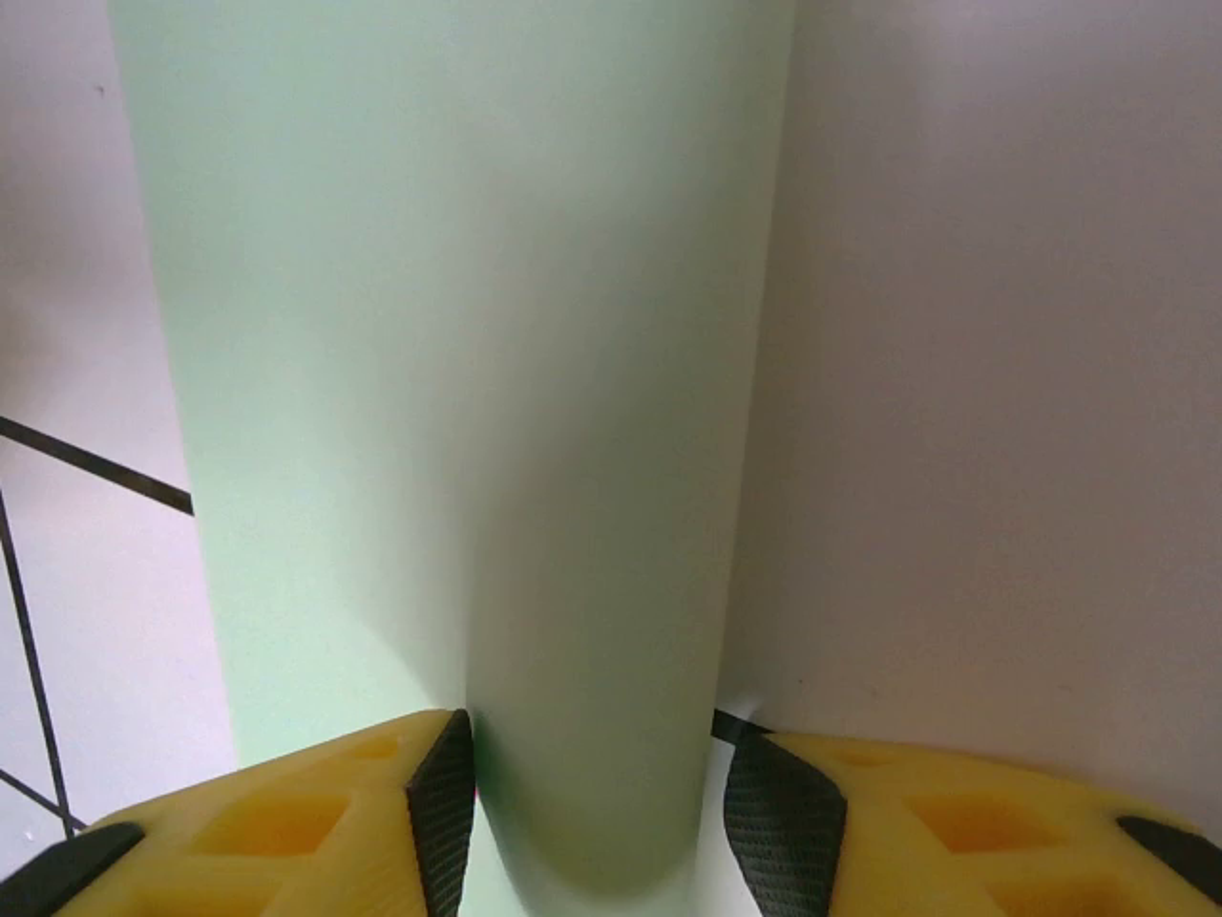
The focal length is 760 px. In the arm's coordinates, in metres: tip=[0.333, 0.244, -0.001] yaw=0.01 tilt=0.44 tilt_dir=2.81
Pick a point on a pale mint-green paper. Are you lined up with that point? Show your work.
Pale mint-green paper: at (461, 234)
Spot straight below the gripper: (627, 745)
Error right in the image ≈ -0.014 m
Error up in the image ≈ 0.060 m
Image right, in the arm's axes = (cos(yaw), sin(yaw)) = (cos(0.01), sin(0.01)) = (1.000, 0.010)
Image up, in the arm's axes = (-sin(yaw), cos(yaw)) = (-0.010, 1.000)
Move = error right × image right + error up × image up = -0.014 × (1.000, 0.010) + 0.060 × (-0.010, 1.000) = (-0.015, 0.060) m
Target = tip + move = (0.333, 0.244) + (-0.015, 0.060) = (0.318, 0.304) m
Distance to move = √((-0.015)² + 0.060²) = 0.062 m
Lined up (within 0.02 m)? 0.062 ≥ 0.02, so no
